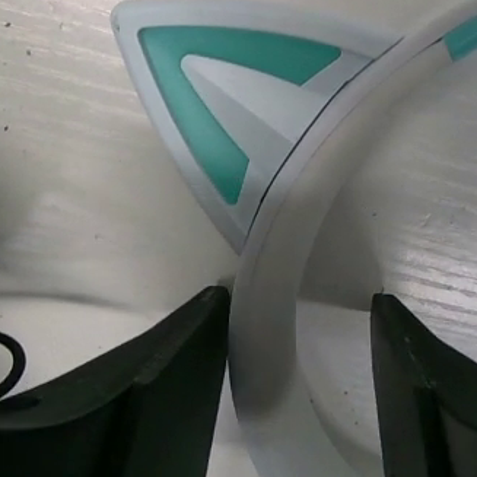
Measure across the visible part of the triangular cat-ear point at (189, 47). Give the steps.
True span ≈ 4.7 cm
Edges: (127, 1), (302, 132)
Apparent span = √((302 - 127)² + (132 - 1)²) = 219 px
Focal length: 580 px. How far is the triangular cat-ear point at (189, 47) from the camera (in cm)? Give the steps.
Distance = focal length · true span / apparent span = 580 · 4.7 / 219 = 12.4 cm
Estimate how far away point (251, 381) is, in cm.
14.4
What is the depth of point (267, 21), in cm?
12.1
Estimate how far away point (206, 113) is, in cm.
12.6
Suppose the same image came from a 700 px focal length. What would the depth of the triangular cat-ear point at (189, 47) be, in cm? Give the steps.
Distance = focal length · true span / apparent span = 700 · 4.7 / 219 = 15.0 cm
